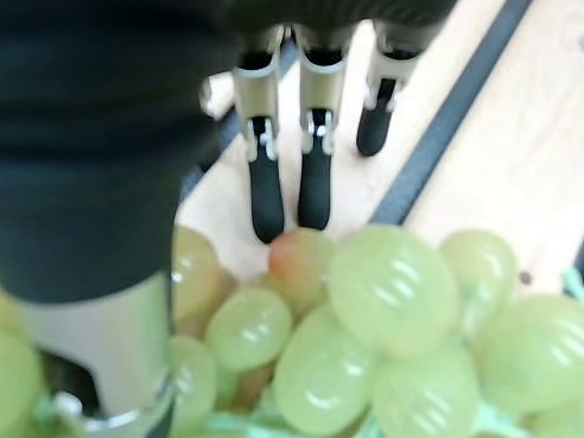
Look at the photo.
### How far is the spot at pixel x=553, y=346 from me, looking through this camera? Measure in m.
0.090 metres

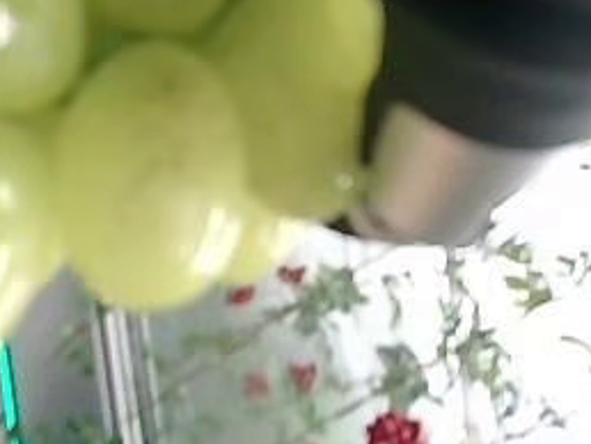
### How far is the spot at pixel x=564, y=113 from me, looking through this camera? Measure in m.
0.074 metres

